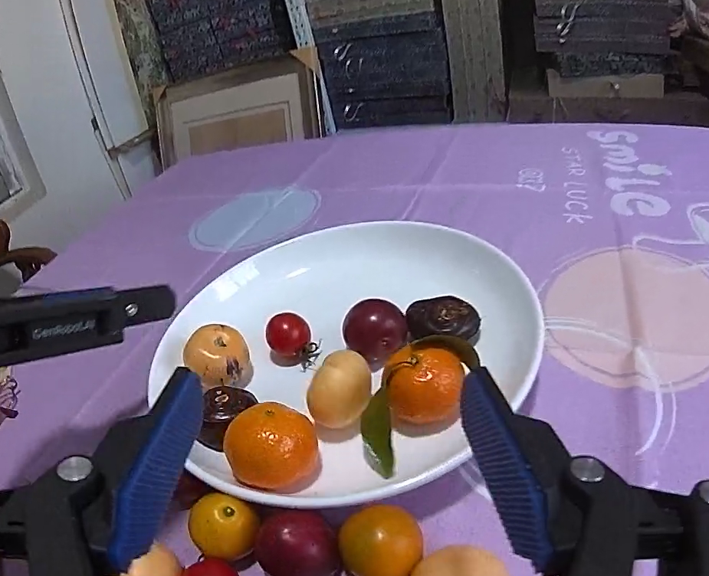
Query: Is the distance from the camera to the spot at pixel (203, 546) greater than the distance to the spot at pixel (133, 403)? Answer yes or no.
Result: No
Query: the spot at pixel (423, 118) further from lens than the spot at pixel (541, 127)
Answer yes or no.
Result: Yes
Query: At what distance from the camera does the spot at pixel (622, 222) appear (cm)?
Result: 38.4 cm
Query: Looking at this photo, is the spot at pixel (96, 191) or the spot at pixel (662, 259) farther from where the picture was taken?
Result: The spot at pixel (96, 191)
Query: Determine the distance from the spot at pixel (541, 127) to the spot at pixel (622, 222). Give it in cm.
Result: 28.3 cm
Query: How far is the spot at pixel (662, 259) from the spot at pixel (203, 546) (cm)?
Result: 38.5 cm
